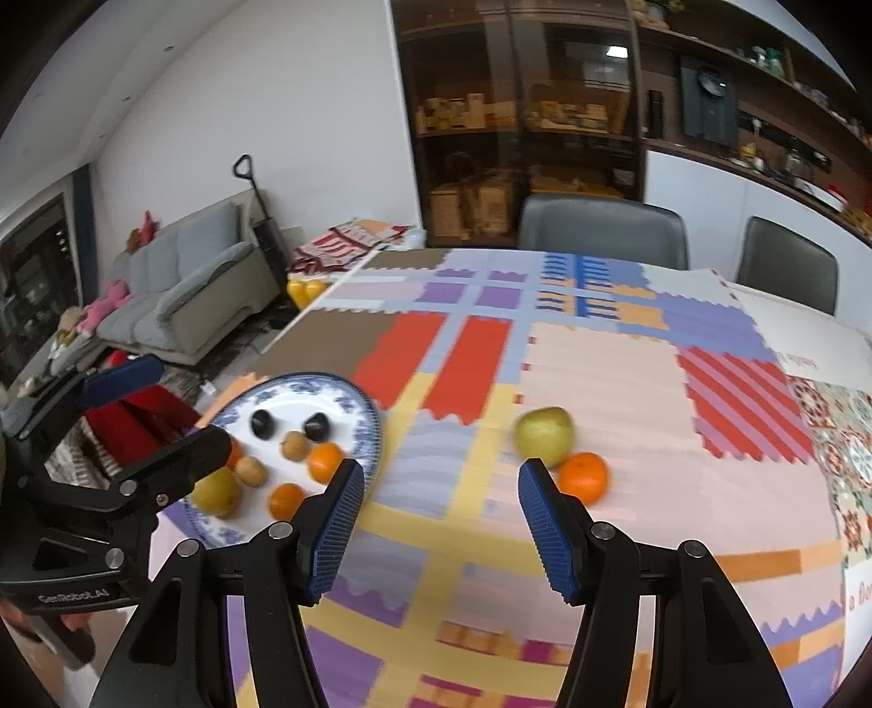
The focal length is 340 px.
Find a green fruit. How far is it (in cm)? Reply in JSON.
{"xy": [543, 433], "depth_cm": 23.7}
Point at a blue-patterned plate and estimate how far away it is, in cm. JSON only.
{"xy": [292, 396], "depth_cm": 34.9}
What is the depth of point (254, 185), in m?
1.436
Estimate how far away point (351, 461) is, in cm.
11.3
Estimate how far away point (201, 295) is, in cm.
146.3
